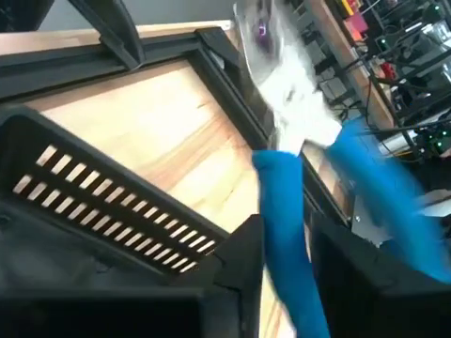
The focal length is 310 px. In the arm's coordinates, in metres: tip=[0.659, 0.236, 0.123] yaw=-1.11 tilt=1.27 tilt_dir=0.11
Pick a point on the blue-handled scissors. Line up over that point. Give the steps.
Blue-handled scissors: at (283, 236)
Going straight down, the gripper lands at: (118, 306)
Gap right in the picture ≈ -0.004 m
Gap up in the picture ≈ -0.007 m (as if seen from straight overhead; perspective puts the point's pixel above the landing spot)
Picture right, in the arm's axes = (cos(yaw), sin(yaw)) = (cos(-1.11), sin(-1.11)) = (0.445, -0.896)
Picture up, in the arm's axes = (-sin(yaw), cos(yaw)) = (0.896, 0.445)
Move = gap right · picture right + gap up · picture up = -0.004 · (0.445, -0.896) + (-0.007) · (0.896, 0.445) = (-0.008, 0.000) m
Target = tip + move = (0.659, 0.236) + (-0.008, 0.000) = (0.651, 0.236) m
Length of the move = √((-0.008)² + 0.000²) = 0.008 m
Already lined up (within 0.02 m)? 0.008 < 0.02, so yes
